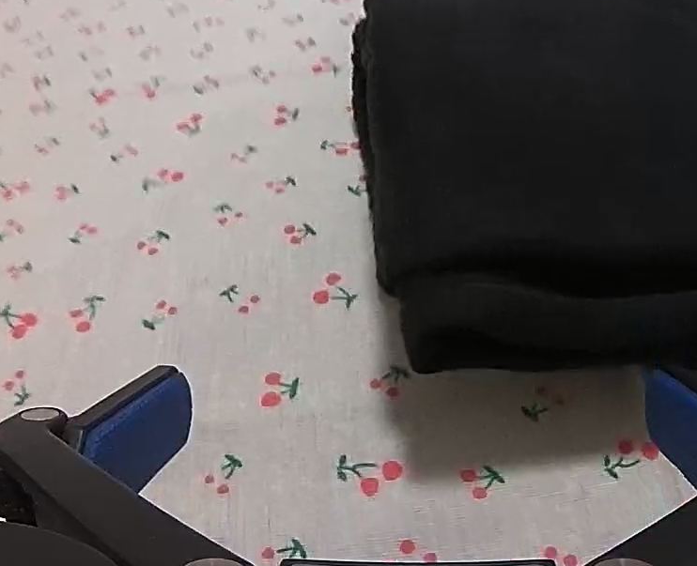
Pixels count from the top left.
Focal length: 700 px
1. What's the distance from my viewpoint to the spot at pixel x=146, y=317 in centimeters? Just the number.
24.2
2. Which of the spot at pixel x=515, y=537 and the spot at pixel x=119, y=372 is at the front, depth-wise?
spot at pixel x=515, y=537
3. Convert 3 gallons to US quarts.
3 US gallons is equal to 12 US quarts.
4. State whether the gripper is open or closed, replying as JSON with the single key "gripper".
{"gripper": "open"}
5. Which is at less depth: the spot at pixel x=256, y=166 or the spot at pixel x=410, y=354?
spot at pixel x=410, y=354
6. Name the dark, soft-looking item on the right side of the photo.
folded black cloth
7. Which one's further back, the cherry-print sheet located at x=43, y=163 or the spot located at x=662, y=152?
cherry-print sheet
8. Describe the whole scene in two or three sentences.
A folded piece of black fabric lies on a white sheet printed with small red cherries and green leaves. The black arms of a gripper with blue pads reach in from the bottom corners of the view.
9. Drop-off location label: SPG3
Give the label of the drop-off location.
The drop-off location is labelled SPG3.
